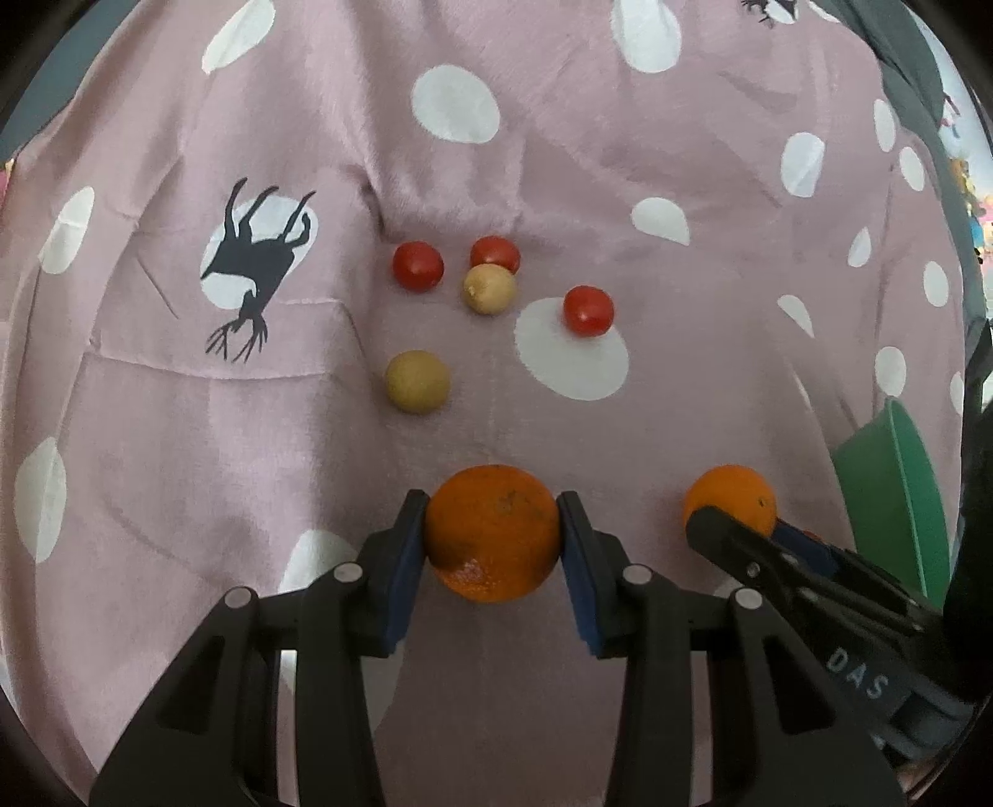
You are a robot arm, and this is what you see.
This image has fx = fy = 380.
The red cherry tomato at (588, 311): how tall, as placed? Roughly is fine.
Its top is 1 inch up.
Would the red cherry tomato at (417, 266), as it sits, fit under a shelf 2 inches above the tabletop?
Yes
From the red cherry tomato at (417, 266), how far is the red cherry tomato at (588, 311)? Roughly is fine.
I get 4 inches.
